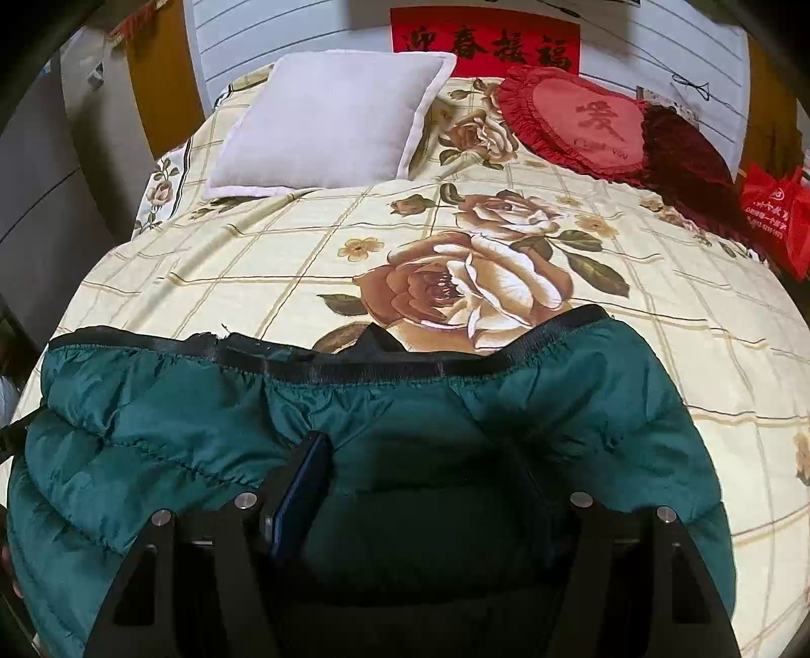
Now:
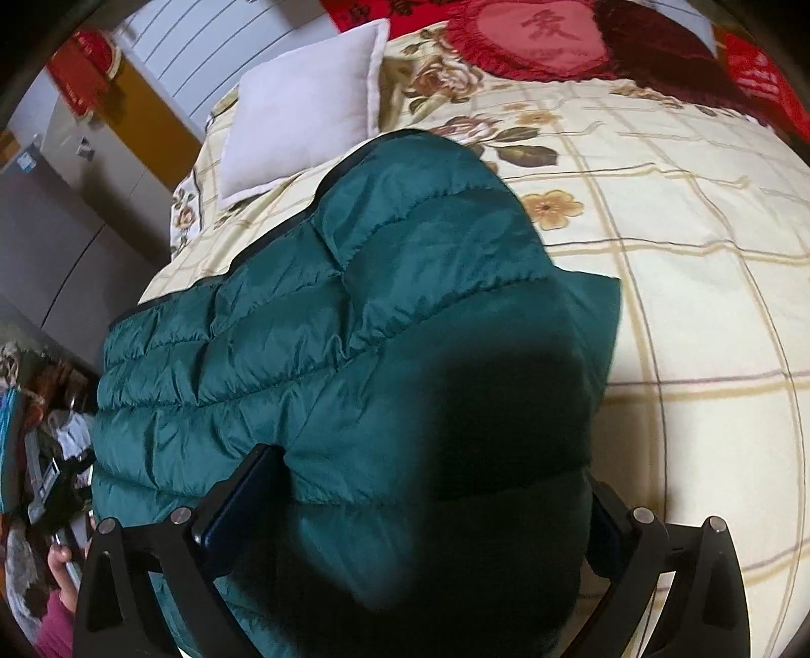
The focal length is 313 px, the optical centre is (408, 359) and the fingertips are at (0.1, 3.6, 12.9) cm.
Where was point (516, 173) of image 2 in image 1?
[591, 296]
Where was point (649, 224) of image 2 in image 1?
[704, 391]
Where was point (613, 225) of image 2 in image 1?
[681, 388]
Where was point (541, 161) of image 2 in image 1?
[614, 288]
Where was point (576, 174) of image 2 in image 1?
[645, 316]
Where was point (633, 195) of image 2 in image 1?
[691, 353]
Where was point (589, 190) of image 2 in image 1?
[658, 339]
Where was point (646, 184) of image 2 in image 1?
[699, 342]
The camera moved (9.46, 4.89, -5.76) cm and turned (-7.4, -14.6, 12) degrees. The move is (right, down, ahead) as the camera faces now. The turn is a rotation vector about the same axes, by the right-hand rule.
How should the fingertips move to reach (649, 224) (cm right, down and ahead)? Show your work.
In image 1: (704, 391)
Lens distortion: too large to triangulate
Depth by eye ~ 15.3 cm
Right of the camera ~ 16.7 cm
Down from the camera ~ -9.3 cm
From the fingertips = (right, down, depth) - fingertips = (16.7, -9.3, 15.3) - (0.1, 3.6, 12.9) = (16.6, -12.9, 2.4) cm
Is that point where the fingertips would close? no
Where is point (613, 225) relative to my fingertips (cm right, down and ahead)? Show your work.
In image 1: (681, 388)
Lens distortion: too large to triangulate
Depth by eye ~ 16.6 cm
Right of the camera ~ 14.1 cm
Down from the camera ~ -9.2 cm
From the fingertips = (right, down, depth) - fingertips = (14.1, -9.2, 16.6) - (0.1, 3.6, 12.9) = (14.0, -12.8, 3.7) cm
Is that point where the fingertips would close? no
